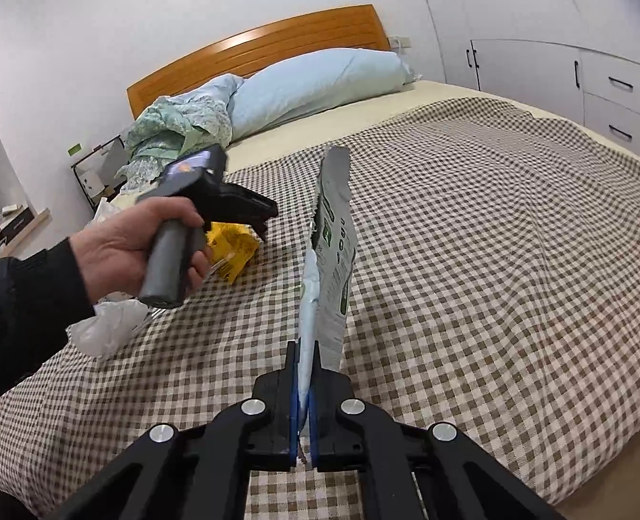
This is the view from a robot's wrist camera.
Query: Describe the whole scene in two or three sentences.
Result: A bedroom has a bed with a wooden headboard, pale blue bedding at its head and a brown-and-white checked cover. In the foreground, a two-jawed gripper holds a thin packet upright, and a person in a dark sleeve holds a black and grey device beside it. Yellow and white plastic items lie on the left of the bed, and white cabinets stand in the background.
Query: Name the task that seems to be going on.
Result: Picking up or handling a packet
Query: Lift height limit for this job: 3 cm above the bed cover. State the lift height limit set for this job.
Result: 3 cm
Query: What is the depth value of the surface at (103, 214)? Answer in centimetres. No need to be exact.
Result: It's roughly 34 centimetres from the lens.
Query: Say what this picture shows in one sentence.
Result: A black gripper holds a pale printed packet above a bed with a checked cover, while a hand holds a dark handheld device at the left.
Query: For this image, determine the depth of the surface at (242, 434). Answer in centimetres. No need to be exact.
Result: It's about 7 centimetres away.
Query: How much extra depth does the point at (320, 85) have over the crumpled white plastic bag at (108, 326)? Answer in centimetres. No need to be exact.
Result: Close to 81 centimetres.
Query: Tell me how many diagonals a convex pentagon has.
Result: A convex pentagon has five diagonals.
